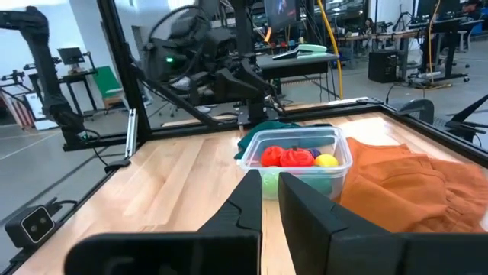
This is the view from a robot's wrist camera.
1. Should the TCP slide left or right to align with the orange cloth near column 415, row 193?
For the orange cloth near column 415, row 193, it's right.
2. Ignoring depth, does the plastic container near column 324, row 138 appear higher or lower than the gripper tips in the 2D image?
In the 2D image, the plastic container near column 324, row 138 appears higher than the gripper tips.
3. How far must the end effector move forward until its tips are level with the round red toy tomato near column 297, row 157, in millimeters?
Roughly 287 millimeters ahead of the tips.
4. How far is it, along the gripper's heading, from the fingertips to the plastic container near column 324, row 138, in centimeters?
About 36.9 centimeters along the axis.
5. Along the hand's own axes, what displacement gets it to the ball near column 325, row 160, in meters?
In the gripper's frame, the offset from the fingertips to the ball near column 325, row 160 is 0.130 meters to the right, 0.125 meters down and 0.286 meters forward.
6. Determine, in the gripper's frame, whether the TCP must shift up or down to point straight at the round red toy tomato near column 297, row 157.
To aim directly at the round red toy tomato near column 297, row 157, the end effector must shift, in its own frame, down.
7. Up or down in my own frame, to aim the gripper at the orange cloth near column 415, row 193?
In the end effector's frame, the vertical direction toward the orange cloth near column 415, row 193 is down.
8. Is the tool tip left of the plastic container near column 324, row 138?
yes
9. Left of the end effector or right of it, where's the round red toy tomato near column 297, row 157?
For the round red toy tomato near column 297, row 157, it's right.
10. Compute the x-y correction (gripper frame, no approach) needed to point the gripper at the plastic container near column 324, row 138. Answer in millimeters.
The alignment correction needed for the plastic container near column 324, row 138 in the gripper's frame is 152 millimeters to the right and 116 millimeters down.
